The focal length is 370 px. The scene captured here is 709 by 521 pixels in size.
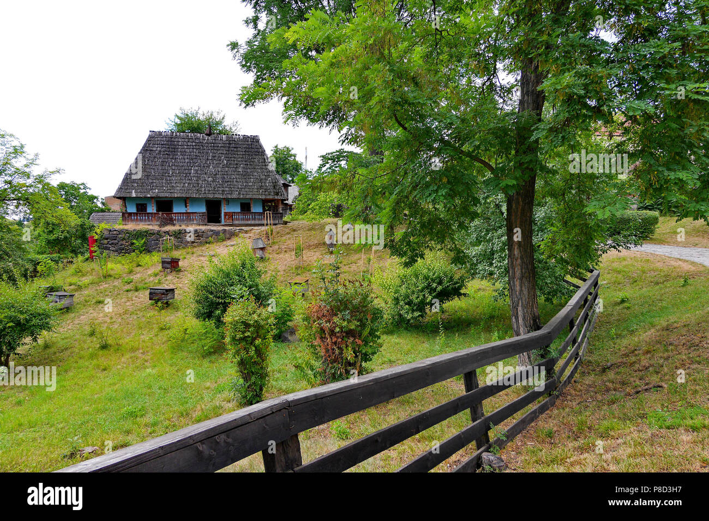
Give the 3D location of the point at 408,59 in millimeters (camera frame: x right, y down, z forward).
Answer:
(882, -3274, 6031)

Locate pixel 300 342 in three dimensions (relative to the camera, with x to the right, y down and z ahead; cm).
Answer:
(-175, 267, 1206)

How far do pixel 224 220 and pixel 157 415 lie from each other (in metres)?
22.3

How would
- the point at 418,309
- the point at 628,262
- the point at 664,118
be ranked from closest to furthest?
the point at 664,118
the point at 418,309
the point at 628,262

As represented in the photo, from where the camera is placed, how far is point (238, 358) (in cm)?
688

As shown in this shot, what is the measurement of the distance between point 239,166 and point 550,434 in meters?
29.2

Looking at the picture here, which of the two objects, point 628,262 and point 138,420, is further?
point 628,262

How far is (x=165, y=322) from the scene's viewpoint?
1400 centimetres

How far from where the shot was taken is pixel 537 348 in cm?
487

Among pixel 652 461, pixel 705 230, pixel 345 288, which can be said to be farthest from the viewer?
pixel 705 230

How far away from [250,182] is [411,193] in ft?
82.0

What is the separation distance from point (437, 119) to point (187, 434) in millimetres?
4959

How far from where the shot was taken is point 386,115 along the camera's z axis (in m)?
5.20

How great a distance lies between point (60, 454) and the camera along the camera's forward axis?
5.98 metres

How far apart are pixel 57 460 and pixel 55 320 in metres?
8.64

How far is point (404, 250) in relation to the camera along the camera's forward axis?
691cm

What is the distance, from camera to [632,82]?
4105 mm

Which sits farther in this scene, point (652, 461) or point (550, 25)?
point (550, 25)

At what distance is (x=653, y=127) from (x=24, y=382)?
14.8 metres

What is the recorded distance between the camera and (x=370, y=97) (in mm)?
5355

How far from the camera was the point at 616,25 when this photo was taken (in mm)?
4648

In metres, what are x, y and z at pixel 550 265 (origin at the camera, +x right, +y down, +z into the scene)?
(5.20, 0.12, 9.84)
